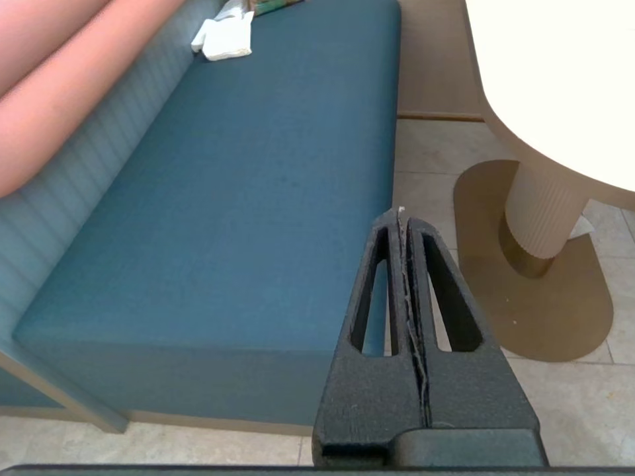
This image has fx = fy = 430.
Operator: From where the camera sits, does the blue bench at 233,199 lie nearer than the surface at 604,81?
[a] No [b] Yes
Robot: a
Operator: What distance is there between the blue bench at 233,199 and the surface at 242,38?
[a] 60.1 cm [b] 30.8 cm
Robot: a
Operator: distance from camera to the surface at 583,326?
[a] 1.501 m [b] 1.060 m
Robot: b
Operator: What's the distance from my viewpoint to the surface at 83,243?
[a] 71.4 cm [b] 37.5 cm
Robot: a
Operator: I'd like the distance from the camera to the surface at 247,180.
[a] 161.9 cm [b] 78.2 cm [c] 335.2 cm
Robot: b
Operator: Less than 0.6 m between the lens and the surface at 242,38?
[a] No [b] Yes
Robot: a
